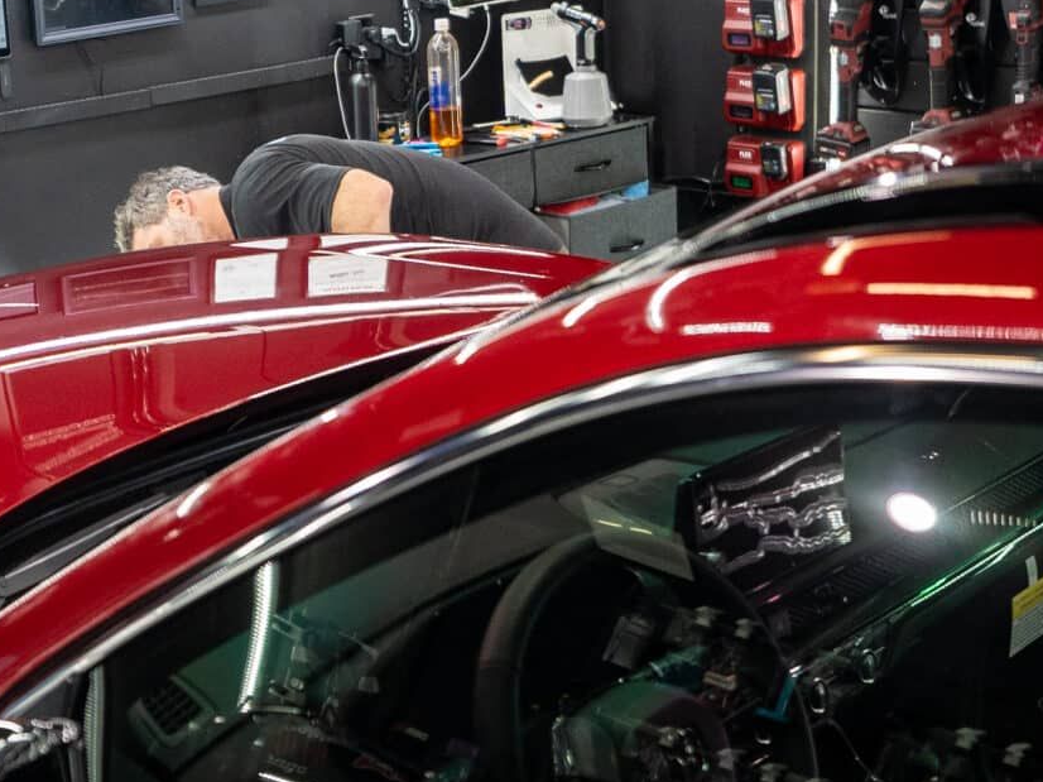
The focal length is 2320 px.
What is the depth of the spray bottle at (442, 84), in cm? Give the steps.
Edges: (443, 16), (445, 154)
Actual size ≈ 38.6 cm
Size in pixels = √((445 - 443)² + (154 - 16)²) = 138 px
Depth = focal length · actual size / size in pixels = 2320 · 38.6 / 138 = 648.9 cm
